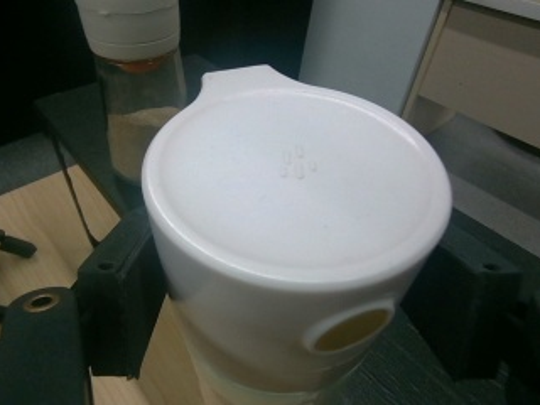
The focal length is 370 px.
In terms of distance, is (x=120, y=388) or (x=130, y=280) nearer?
(x=130, y=280)

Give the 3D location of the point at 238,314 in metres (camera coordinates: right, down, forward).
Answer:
(-0.006, 0.020, 0.066)

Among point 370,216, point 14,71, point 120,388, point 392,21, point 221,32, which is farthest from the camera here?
point 392,21

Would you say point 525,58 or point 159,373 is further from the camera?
point 525,58

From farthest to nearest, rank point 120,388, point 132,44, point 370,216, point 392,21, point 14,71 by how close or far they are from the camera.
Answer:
point 392,21, point 14,71, point 120,388, point 132,44, point 370,216

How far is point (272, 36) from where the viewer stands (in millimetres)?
1152

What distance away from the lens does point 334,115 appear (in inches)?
3.44

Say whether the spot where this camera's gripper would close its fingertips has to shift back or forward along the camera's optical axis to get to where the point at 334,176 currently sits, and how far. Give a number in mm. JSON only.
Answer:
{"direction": "back", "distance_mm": 38}

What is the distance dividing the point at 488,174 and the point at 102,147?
5.585 ft

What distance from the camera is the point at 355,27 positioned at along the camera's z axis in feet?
4.702

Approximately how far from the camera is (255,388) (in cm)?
8.8

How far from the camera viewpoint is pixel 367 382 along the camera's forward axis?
1.213 feet

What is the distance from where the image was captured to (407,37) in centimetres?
132.0

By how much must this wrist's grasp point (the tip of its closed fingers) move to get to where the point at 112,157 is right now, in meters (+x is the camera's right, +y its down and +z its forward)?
(-0.112, -0.038, 0.138)

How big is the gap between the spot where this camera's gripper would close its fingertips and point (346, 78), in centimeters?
158.8

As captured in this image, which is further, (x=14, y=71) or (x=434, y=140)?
(x=434, y=140)

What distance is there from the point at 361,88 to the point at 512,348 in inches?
62.75

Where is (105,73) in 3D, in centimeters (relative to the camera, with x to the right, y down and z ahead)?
(-9.8, -7.7, 21.2)

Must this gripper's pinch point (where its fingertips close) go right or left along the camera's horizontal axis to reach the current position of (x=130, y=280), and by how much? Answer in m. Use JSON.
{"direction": "left", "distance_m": 0.029}

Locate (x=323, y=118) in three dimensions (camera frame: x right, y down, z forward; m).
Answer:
(0.012, -0.019, 0.086)

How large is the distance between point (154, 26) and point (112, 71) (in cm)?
3.8

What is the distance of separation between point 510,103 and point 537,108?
0.074 metres

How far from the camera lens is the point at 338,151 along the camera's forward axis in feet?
0.262

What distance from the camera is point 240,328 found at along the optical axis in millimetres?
69

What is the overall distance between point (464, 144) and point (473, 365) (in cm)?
192.4

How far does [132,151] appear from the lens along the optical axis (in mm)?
237

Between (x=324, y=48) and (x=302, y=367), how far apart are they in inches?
65.47
